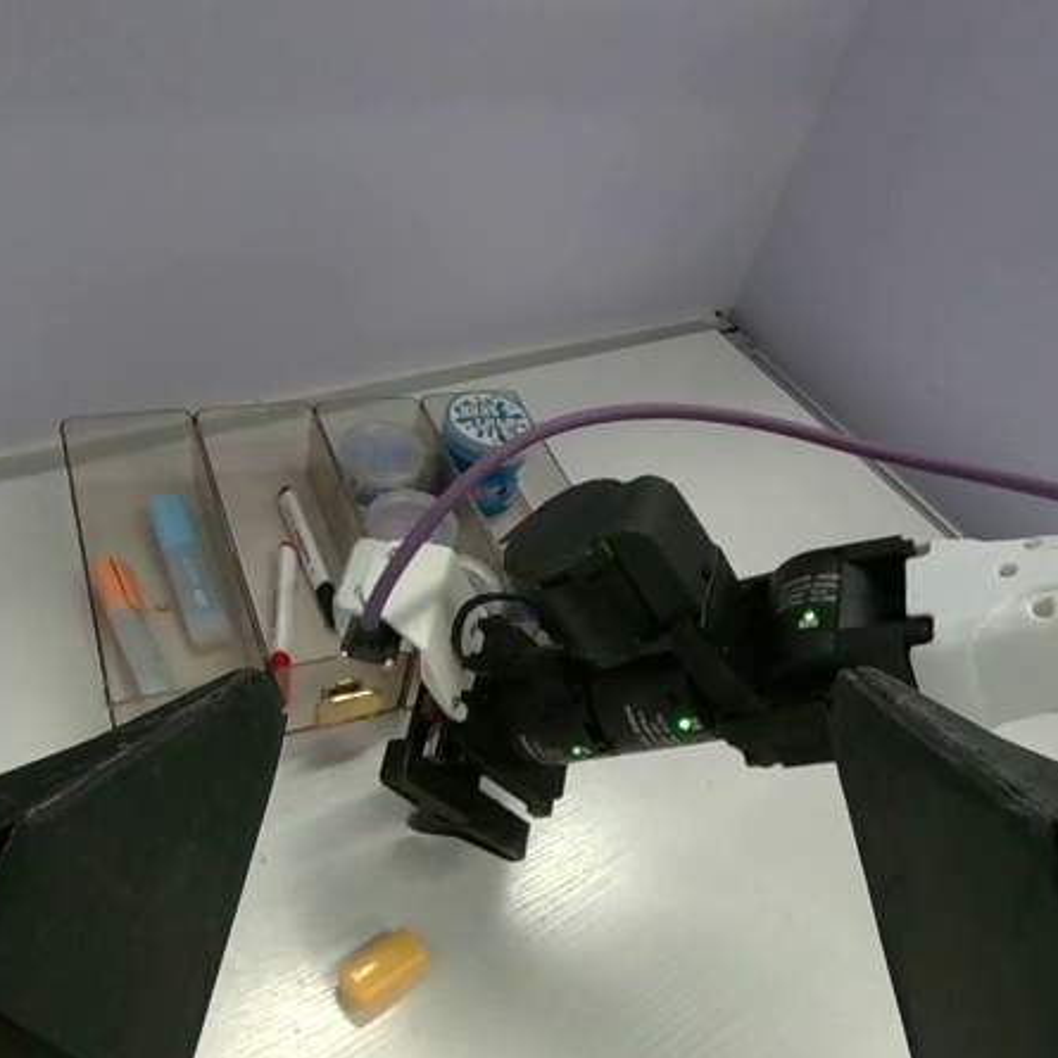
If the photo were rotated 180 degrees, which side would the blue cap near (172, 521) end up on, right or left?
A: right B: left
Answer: A
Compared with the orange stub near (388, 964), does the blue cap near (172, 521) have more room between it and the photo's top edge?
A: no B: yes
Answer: A
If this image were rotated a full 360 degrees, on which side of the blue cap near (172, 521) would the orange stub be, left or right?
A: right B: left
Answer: A
